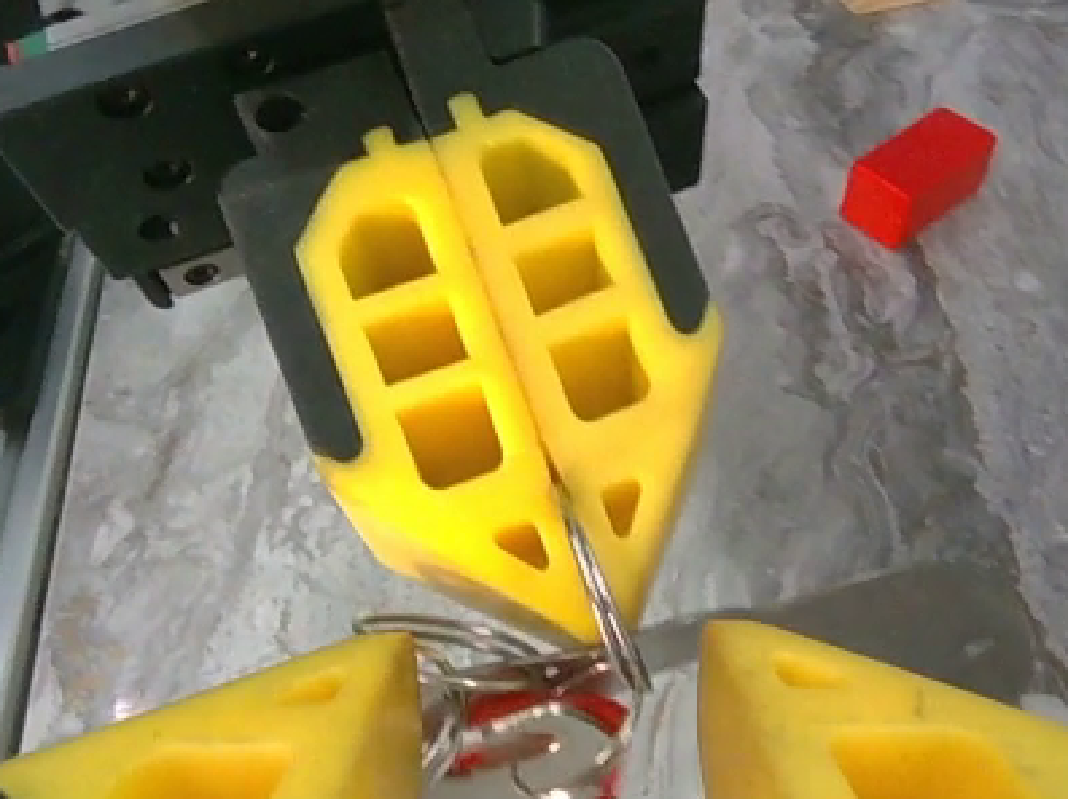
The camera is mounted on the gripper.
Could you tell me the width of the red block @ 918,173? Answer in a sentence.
The width across the red block @ 918,173 works out to 3.8 cm.
